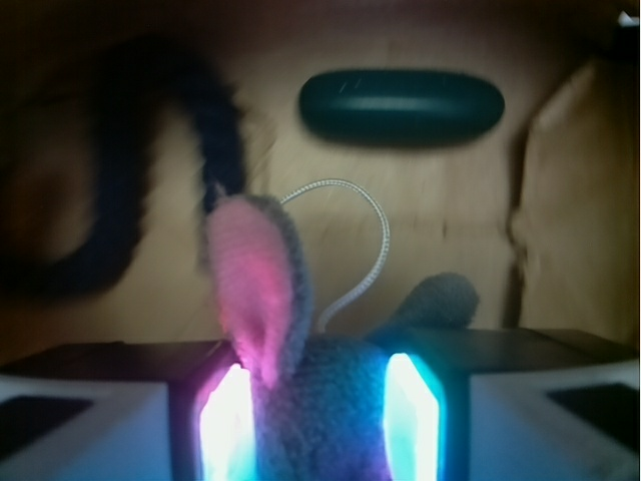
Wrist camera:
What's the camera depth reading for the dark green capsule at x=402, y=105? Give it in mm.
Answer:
The depth is 106mm.
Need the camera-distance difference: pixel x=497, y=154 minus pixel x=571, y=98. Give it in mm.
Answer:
I'd say 27mm.
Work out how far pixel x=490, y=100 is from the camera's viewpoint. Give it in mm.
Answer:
Pixel x=490, y=100 sits about 104mm away.
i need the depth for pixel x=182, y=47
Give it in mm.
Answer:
I'd say 103mm.
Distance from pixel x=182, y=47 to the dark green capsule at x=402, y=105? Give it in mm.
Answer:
My estimate is 73mm.
